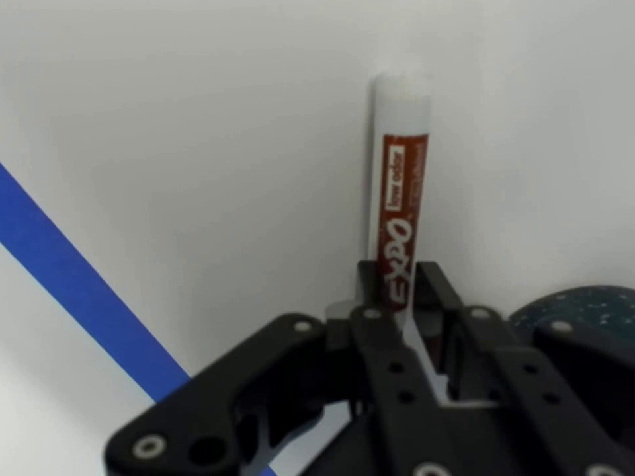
which one closer to camera, the spot at pixel 127,388 or the marker located at 400,192?
Answer:
the marker located at 400,192
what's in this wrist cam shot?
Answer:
A black gripper is at a white marker with a reddish label on a white surface, with a blue stripe to the left and a dark speckled object at the right edge.
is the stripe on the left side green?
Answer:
No, it's blue.
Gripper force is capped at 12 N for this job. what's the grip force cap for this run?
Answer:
The grip force cap is 12 N.
